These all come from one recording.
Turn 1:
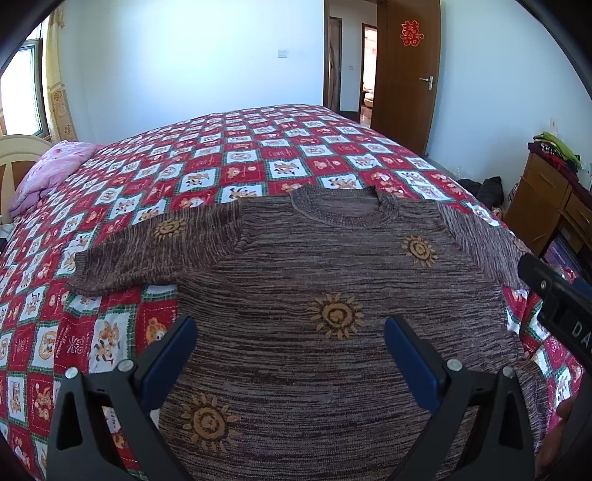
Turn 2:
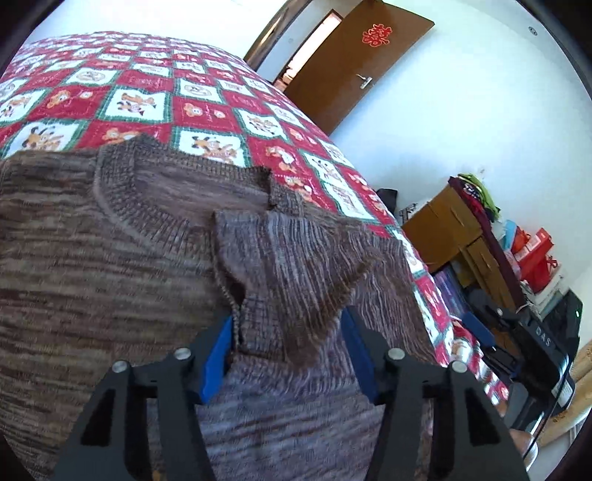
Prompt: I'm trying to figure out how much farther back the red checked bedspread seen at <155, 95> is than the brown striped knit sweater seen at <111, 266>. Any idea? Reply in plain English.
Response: That's about 0.116 m.

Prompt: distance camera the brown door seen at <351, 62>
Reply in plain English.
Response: Close to 1.582 m.

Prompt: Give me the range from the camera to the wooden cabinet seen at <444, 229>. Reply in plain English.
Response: 0.992 m, roughly.

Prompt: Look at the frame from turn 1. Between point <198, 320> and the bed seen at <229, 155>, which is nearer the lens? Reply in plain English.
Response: Point <198, 320>, it seems.

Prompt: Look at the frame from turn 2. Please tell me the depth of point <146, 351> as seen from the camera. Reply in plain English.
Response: 0.082 m or so.

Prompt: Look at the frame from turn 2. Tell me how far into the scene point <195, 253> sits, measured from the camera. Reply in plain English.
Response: Somewhere near 0.128 m.

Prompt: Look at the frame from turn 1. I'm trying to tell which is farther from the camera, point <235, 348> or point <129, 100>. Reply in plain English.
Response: Point <129, 100> is further.

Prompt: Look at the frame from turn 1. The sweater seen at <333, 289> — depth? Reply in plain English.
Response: Roughly 0.236 m.

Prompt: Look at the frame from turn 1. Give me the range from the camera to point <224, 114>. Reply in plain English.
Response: It's about 1.057 m away.

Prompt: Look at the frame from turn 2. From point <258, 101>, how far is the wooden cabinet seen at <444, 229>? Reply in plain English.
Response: ~1.088 m

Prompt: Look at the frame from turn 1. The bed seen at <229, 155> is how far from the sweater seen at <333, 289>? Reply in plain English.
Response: Close to 0.437 m.

